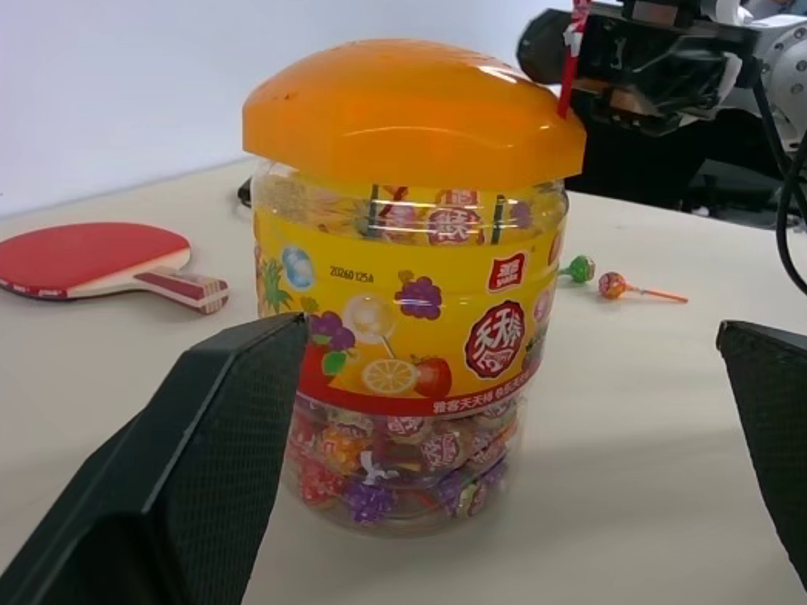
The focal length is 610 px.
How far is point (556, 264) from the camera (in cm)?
25.6
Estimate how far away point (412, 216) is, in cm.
21.2
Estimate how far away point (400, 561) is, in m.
0.29
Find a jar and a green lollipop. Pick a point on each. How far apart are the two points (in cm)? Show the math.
Jar: at (412, 204), depth ≈ 21.0 cm
Green lollipop: at (580, 270), depth ≈ 55.4 cm
Offset in the image plane ≈ 11.9 cm
Depth offset = 55.4 - 21.0 = 34.4 cm
Straight-line distance = √(offset in the image plane² + depth offset²) = √(11.9² + 34.4²) = 36.4 cm
